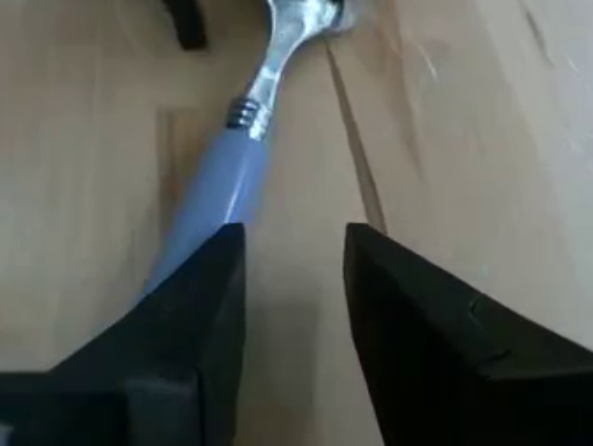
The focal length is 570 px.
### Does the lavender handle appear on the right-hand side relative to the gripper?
no

